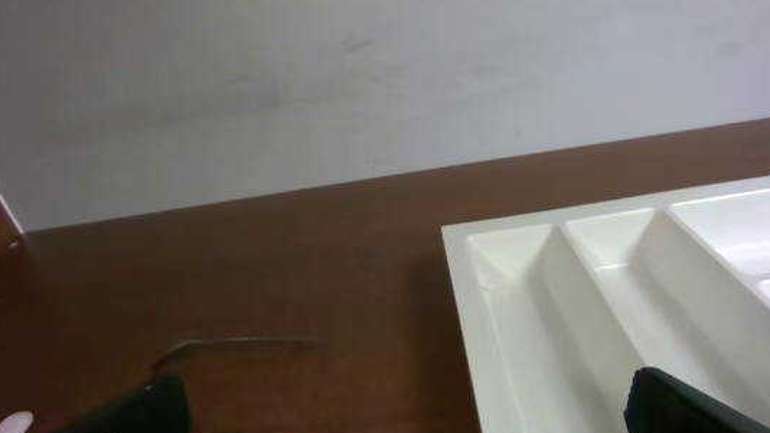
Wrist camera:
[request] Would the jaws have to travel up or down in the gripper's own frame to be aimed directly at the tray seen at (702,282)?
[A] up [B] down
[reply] B
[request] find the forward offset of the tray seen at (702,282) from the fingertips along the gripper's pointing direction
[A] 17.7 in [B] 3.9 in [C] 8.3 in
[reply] C
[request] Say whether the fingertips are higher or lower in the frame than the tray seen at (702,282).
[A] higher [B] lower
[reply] B
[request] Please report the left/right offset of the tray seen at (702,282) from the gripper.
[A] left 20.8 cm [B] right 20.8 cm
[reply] B
